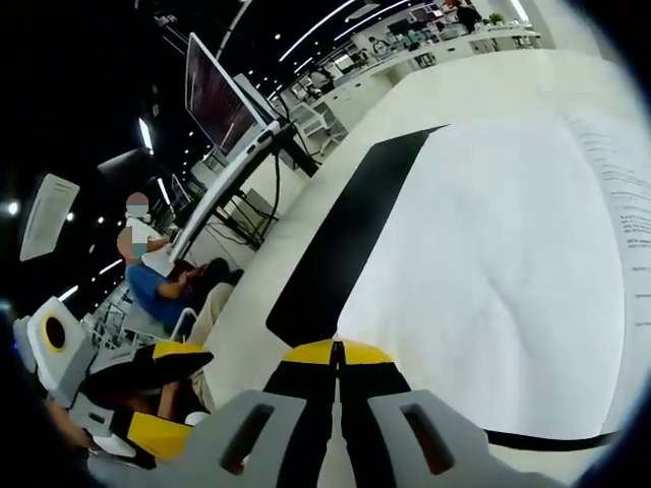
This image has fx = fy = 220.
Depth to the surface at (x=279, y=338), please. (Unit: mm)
191 millimeters

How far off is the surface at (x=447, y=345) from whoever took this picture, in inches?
3.8 inches

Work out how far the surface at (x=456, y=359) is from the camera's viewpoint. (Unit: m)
0.089 meters

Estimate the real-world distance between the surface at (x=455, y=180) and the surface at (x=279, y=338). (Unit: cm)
22.2 centimeters

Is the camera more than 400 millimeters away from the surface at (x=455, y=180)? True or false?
False

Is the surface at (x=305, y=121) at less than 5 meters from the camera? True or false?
True

